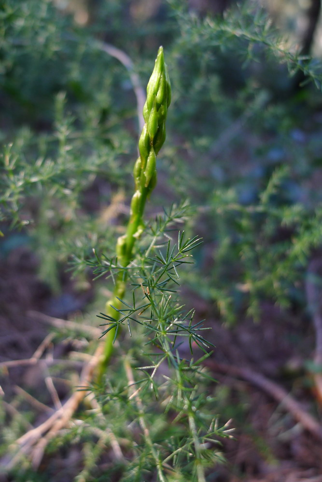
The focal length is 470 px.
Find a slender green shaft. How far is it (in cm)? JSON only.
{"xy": [142, 186], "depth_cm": 20.0}
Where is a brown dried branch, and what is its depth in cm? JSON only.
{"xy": [65, 323], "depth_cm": 30.9}
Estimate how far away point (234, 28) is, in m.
0.242
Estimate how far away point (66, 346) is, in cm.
36.0
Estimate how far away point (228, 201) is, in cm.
29.7
